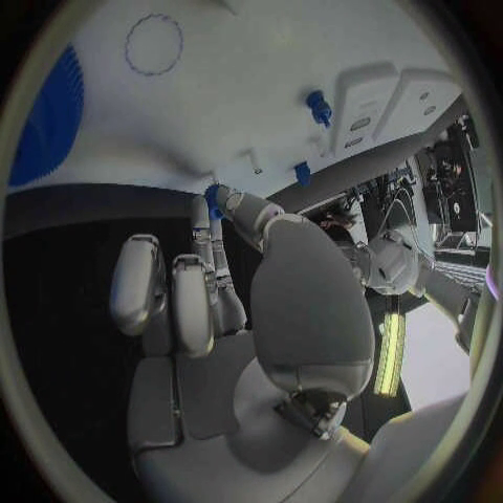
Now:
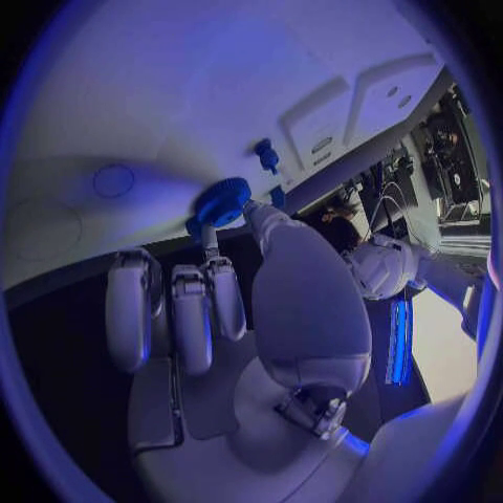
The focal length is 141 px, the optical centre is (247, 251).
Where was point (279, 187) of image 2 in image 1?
[305, 163]
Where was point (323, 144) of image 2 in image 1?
[361, 123]
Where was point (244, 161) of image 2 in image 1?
[293, 108]
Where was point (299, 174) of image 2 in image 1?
[326, 155]
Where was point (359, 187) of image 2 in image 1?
[361, 198]
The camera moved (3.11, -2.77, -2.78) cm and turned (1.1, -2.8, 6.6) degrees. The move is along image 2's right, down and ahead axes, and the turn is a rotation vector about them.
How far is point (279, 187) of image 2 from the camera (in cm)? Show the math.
Match in image 1: (305, 163)
Lens distortion: too large to triangulate
Estimated depth ≈ 19.8 cm
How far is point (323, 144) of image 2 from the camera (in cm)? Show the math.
Match in image 1: (361, 123)
Lens distortion: too large to triangulate
Estimated depth ≈ 12.1 cm
